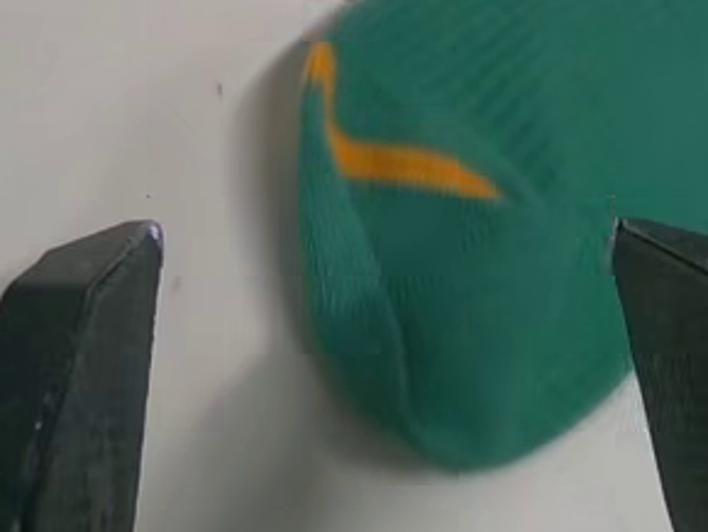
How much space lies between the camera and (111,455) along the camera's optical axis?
0.076 meters

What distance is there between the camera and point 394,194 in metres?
0.149

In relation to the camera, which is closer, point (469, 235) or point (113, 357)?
point (113, 357)

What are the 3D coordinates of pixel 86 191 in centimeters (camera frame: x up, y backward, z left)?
(1.1, -13.5, 3.8)

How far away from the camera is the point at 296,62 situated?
16.1cm

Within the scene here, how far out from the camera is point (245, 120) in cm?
15.1

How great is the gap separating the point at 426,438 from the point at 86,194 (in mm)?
59

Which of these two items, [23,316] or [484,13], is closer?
[23,316]

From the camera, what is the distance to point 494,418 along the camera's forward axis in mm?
143

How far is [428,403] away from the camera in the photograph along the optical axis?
14.1 centimetres

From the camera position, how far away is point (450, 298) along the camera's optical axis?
14.6 cm

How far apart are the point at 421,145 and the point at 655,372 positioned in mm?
69

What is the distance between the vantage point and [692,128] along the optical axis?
0.199 metres

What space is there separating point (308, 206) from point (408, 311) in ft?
0.070

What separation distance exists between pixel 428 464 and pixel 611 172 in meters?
0.069

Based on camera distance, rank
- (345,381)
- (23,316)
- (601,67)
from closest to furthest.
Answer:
1. (23,316)
2. (345,381)
3. (601,67)

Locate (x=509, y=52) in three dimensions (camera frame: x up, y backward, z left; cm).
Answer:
(3.9, -17.2, -2.8)

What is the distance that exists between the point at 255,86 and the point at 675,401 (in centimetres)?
9.0

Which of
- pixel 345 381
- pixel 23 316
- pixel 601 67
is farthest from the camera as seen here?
pixel 601 67

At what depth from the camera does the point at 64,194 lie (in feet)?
0.440

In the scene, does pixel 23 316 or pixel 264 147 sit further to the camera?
pixel 264 147

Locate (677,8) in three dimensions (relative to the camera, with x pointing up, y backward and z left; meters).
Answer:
(0.057, -0.212, -0.072)

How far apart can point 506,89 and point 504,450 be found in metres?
0.063
